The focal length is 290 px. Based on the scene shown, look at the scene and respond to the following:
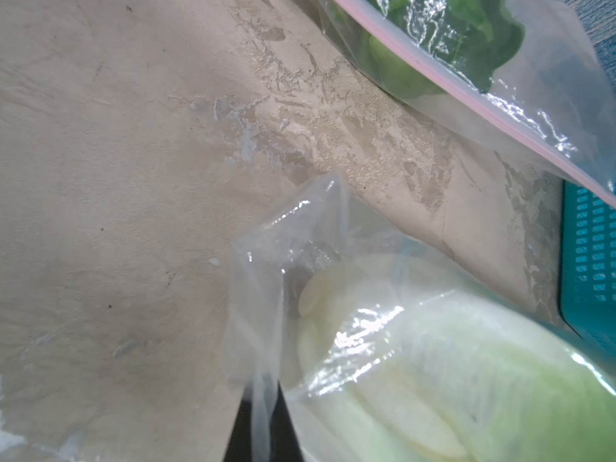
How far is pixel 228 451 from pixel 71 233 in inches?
4.02

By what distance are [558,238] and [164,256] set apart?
0.44 m

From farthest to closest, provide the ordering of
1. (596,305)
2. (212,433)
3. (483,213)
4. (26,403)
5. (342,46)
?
(596,305), (483,213), (342,46), (212,433), (26,403)

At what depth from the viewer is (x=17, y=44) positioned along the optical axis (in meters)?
0.10

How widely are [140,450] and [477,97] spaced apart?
241mm

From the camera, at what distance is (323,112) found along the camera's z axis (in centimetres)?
20.0

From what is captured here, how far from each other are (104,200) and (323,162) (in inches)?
5.10

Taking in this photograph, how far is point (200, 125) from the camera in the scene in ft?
0.48

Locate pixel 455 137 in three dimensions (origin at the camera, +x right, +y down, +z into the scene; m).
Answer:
(0.133, -0.081, 0.290)

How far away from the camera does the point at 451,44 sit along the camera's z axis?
175mm

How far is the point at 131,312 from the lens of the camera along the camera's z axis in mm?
117

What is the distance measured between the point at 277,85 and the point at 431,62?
0.09 metres

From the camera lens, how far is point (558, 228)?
1.278ft

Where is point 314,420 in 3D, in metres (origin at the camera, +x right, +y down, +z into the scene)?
(0.002, 0.100, 0.167)

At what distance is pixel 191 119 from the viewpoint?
14.4cm

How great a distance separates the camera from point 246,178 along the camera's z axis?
15.8 cm

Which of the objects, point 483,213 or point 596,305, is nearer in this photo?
point 483,213

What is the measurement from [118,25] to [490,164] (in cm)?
33.5

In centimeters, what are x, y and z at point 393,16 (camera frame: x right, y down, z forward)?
(4.5, -11.1, 16.6)

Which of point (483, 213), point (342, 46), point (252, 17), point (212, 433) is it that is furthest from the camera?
point (483, 213)

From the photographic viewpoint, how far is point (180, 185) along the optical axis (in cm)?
13.6

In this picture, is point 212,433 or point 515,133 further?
point 515,133

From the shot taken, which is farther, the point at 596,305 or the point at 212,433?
the point at 596,305
